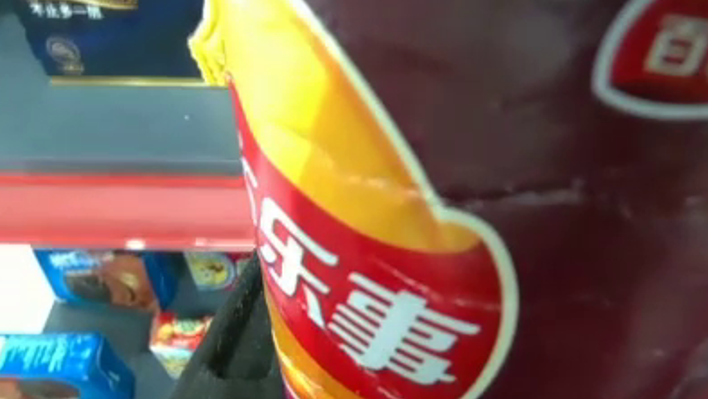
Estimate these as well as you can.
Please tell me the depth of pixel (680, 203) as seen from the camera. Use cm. 4.1 cm.
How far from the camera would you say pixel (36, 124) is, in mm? 338 mm.
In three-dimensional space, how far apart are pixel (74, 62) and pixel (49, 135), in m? 0.047 m.
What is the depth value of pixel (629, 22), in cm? 3.5 cm.
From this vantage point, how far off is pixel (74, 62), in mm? 349 mm.
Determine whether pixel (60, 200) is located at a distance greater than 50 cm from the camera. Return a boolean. False
